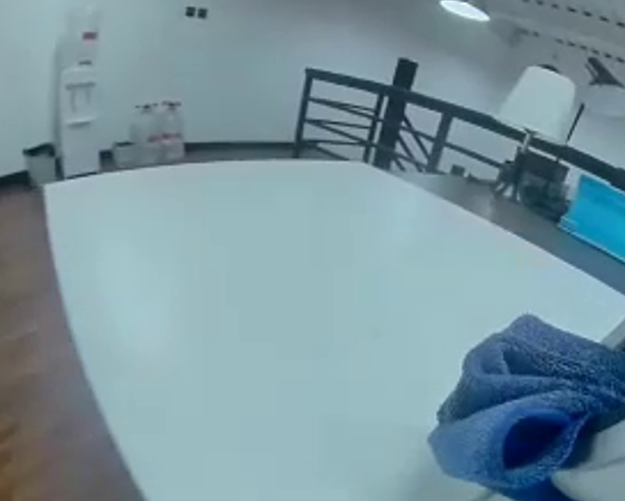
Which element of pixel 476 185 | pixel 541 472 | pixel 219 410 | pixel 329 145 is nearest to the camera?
pixel 541 472

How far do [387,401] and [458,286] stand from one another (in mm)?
188

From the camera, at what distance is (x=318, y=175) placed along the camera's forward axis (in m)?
0.64

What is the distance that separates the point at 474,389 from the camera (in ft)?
0.31

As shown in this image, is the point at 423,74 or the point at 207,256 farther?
the point at 423,74

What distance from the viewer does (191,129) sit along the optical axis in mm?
3611

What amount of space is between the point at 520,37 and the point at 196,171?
5715mm

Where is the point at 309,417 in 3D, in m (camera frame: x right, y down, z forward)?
(-0.006, 0.088, 0.179)

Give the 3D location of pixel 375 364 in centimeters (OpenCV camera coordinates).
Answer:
(3.8, 7.4, 22.0)

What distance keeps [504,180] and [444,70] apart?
14.239 ft

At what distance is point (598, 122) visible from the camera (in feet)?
10.86

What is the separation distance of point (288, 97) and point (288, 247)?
387.7cm

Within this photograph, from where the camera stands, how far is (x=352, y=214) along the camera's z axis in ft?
1.59

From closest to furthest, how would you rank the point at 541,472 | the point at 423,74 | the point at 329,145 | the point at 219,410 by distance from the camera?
1. the point at 541,472
2. the point at 219,410
3. the point at 329,145
4. the point at 423,74

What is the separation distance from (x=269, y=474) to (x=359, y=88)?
2.60m

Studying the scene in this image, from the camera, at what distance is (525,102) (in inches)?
30.62

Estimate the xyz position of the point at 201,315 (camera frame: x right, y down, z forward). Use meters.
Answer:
(-0.078, 0.042, 0.254)

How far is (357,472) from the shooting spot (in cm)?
14.8

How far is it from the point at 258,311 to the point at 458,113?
6.014 ft

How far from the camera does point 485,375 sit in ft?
0.31

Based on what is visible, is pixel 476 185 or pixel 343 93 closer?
pixel 476 185

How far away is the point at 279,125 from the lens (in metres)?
3.98

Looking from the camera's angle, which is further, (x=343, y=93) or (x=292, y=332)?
(x=343, y=93)
